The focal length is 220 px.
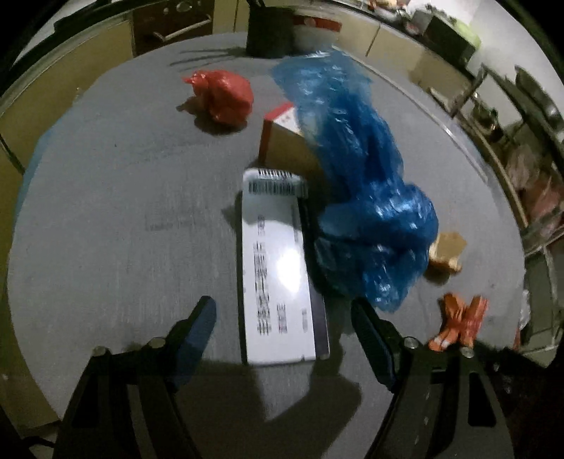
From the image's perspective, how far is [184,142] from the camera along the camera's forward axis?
0.151 meters

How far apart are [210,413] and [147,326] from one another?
0.061m

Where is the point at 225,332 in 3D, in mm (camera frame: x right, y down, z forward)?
(-31, 49, 108)

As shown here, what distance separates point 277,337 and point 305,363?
29mm

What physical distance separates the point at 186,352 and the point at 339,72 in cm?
12.7

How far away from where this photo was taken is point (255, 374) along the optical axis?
102 millimetres

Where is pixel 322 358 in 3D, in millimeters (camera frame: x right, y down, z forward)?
(24, 68, 112)

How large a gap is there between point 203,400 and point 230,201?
0.124m

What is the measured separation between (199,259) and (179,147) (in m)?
0.097

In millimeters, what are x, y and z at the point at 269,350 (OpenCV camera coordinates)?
(-6, 53, 96)

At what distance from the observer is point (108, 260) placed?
10.6cm

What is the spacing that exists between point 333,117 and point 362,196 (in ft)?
0.115

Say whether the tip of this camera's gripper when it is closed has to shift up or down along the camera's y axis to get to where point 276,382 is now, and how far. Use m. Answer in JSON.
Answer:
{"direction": "down", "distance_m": 0.043}

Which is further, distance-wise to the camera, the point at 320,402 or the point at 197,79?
the point at 197,79

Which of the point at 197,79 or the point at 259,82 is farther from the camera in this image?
the point at 259,82

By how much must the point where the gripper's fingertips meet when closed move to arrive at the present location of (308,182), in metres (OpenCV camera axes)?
(0.018, -0.073, 0.003)

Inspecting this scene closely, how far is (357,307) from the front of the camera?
3.87 inches

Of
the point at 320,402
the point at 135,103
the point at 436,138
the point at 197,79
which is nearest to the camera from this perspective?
the point at 320,402

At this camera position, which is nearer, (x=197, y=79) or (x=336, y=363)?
(x=336, y=363)

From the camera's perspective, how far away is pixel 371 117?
0.250 ft

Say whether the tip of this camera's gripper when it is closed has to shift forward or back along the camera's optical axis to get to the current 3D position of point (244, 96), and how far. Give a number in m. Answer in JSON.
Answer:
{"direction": "forward", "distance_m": 0.020}

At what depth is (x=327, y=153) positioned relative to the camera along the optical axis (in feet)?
0.273

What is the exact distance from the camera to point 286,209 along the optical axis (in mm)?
125

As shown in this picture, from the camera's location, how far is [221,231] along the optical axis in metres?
0.129

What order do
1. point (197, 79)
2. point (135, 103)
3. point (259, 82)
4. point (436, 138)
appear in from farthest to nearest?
point (436, 138), point (259, 82), point (135, 103), point (197, 79)

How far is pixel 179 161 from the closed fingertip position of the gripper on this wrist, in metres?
0.123

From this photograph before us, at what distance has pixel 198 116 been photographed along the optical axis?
167 millimetres
